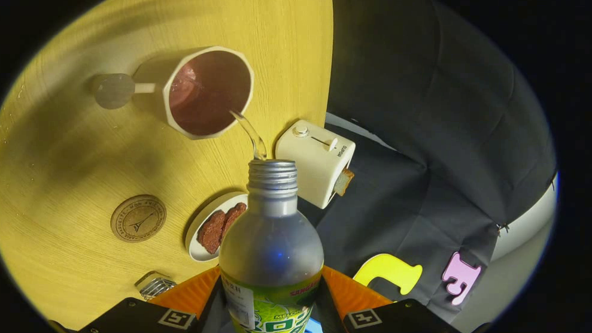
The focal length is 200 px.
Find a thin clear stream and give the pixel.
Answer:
(251, 135)

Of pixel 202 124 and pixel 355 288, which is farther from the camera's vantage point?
pixel 202 124

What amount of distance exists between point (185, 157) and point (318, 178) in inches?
10.65

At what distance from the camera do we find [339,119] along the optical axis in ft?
3.249

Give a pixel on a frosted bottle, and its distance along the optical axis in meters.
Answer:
[272,248], 0.085 meters

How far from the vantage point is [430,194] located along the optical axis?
2.520 feet

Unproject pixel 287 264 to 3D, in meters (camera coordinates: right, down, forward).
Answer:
(-0.003, 0.054, 0.084)

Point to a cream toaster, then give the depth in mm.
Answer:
[315, 160], 410 mm

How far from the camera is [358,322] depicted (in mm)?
55

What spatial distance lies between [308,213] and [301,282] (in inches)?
23.85

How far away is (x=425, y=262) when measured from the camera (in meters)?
0.579

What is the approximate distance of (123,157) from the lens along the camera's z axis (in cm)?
16.0

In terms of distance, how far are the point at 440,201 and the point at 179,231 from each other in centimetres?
102.7

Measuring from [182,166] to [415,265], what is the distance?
0.845 metres

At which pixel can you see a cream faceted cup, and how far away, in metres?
(206, 93), 0.176 metres

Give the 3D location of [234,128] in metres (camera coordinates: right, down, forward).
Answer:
(-0.104, -0.078, 0.323)

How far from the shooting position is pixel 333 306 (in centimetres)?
7.7

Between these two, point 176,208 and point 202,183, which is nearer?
point 176,208

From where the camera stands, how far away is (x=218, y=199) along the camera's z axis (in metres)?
0.342

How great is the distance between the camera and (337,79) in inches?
32.31

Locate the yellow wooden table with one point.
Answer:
(65,165)

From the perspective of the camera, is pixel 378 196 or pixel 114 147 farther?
pixel 378 196

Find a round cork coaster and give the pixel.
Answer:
(139,217)
